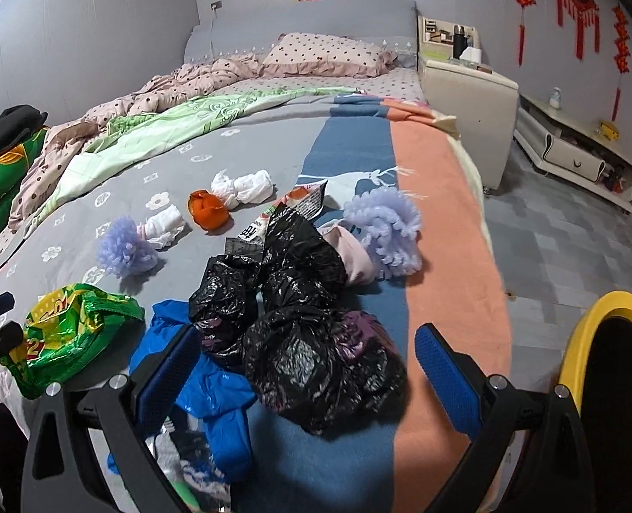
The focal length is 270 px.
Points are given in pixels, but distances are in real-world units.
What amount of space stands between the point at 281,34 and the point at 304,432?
2143mm

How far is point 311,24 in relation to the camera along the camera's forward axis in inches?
53.80

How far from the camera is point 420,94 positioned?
856 millimetres

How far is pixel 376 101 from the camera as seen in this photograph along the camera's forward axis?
1.770 feet

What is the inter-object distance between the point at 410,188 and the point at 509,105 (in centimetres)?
103.6

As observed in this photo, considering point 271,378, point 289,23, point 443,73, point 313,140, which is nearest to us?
point 271,378

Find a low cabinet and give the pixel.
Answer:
(576, 151)

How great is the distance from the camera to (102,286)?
23.4cm

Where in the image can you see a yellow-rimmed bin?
(610, 384)

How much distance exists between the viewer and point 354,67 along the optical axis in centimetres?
117.4

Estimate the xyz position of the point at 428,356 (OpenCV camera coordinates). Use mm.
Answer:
(47, 42, 98)

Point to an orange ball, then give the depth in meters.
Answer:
(209, 209), 0.282 meters

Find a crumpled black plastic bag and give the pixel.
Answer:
(303, 328)

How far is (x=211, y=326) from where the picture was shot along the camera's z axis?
153 millimetres

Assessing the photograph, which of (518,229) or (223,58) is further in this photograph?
(223,58)

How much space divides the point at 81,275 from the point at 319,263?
32.6cm

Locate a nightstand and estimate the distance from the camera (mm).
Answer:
(467, 86), 806 mm

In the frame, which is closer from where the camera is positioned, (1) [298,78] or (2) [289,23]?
(1) [298,78]

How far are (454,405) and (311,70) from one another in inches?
65.15

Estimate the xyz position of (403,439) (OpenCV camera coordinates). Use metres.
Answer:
(0.053, 0.110, 0.126)

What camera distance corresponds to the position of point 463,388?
6.7cm

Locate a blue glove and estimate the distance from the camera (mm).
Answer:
(217,397), 137 mm

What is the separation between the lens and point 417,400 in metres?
0.143
